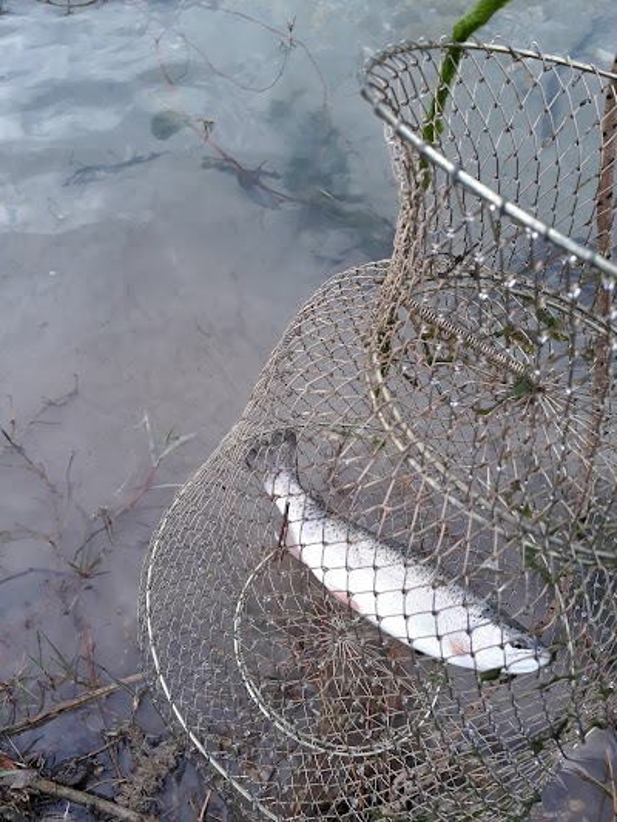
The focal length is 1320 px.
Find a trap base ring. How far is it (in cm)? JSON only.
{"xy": [286, 713], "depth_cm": 128.2}
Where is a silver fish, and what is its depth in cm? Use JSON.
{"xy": [392, 579], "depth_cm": 119.2}
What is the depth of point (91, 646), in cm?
136.3
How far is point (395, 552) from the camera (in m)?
1.20
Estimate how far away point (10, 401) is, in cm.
156.2
